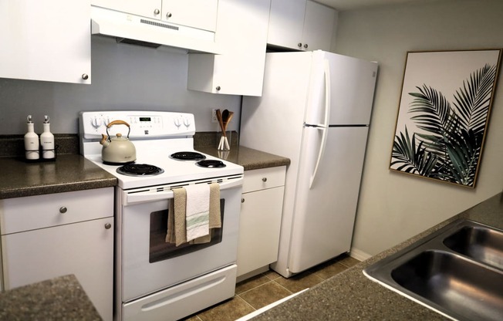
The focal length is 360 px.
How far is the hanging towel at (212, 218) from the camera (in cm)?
203.1
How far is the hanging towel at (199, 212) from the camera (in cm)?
193.1
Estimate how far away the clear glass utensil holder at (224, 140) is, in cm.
271.9
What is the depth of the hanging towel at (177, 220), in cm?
187.5
